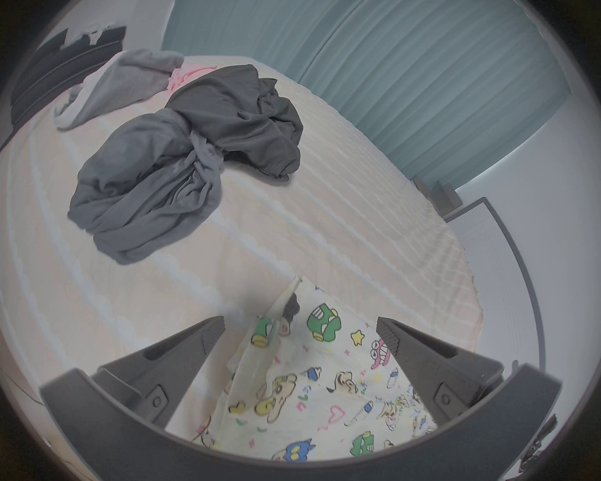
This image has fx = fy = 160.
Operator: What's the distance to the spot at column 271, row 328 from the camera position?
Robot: approximately 14.4 cm
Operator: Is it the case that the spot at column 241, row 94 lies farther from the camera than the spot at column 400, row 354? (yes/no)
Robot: yes
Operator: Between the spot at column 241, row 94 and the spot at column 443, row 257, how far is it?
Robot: approximately 89.4 cm
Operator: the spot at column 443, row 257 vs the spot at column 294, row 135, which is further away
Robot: the spot at column 443, row 257
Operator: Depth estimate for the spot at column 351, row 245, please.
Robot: approximately 29.7 cm
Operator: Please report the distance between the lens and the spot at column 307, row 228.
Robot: approximately 25.8 cm
